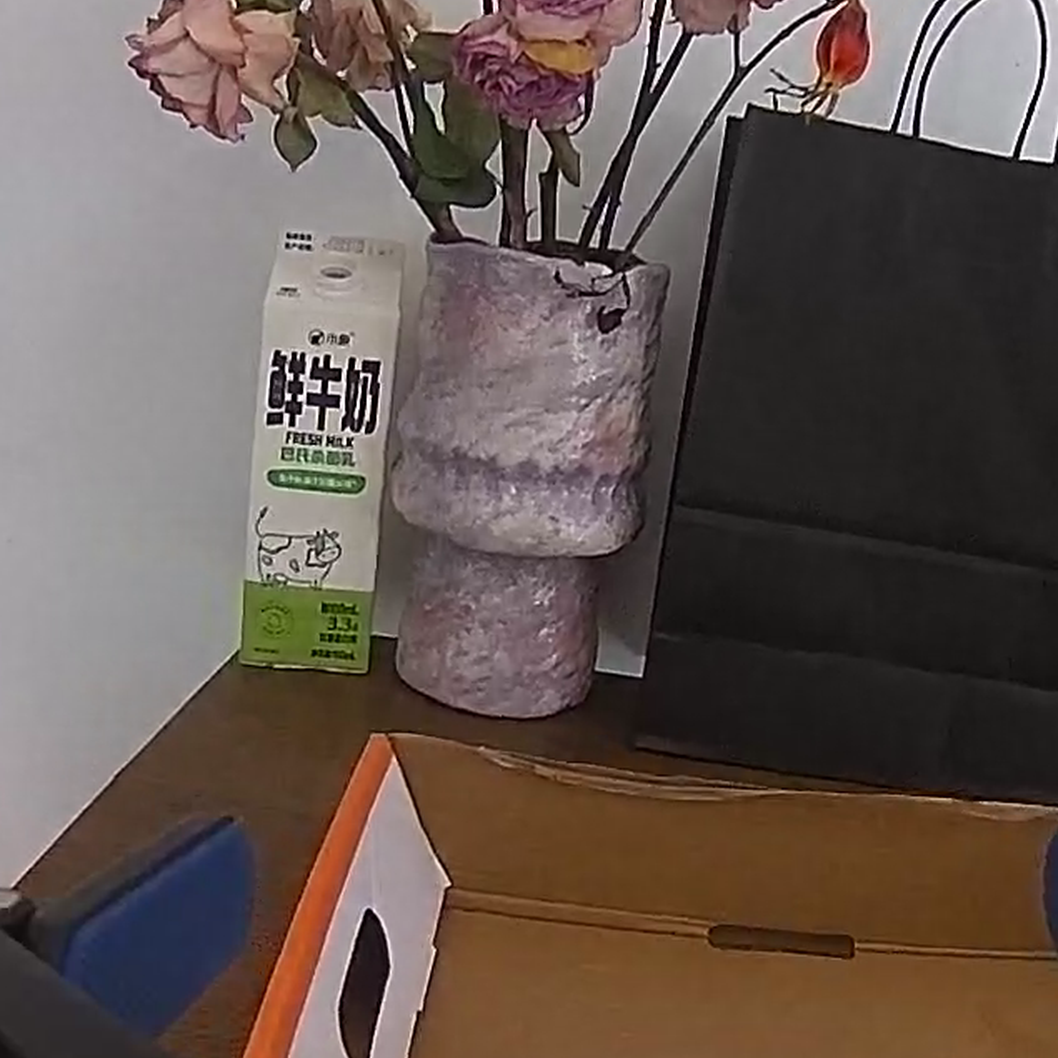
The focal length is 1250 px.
the milk carton at (332, 307) aperture needed (inches) = 2.7
the cardboard box at (509, 925) range from camera (inches) = 18.0
the black paper bag at (953, 354) camera distance (inches) = 23.5
the milk carton at (332, 307) depth estimate (inches) = 24.3
